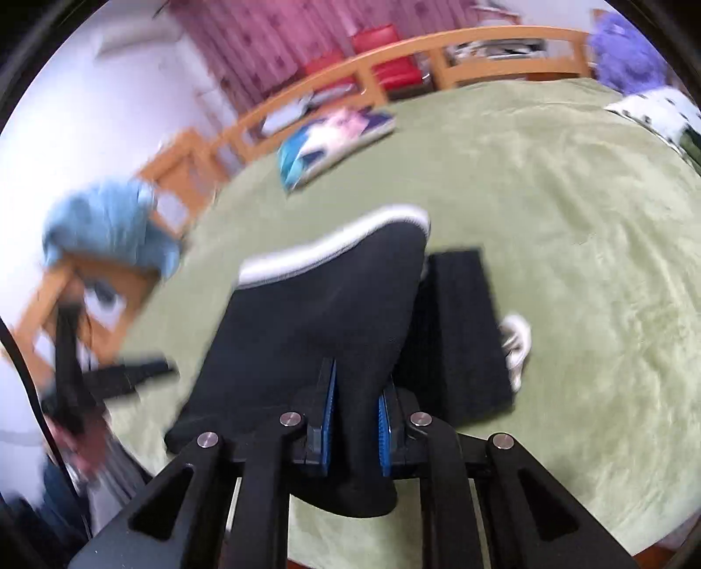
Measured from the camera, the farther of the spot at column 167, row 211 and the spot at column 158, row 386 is the spot at column 167, row 211.
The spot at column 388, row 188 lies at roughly 0.466 m from the camera.
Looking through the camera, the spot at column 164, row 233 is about 0.809 m away.
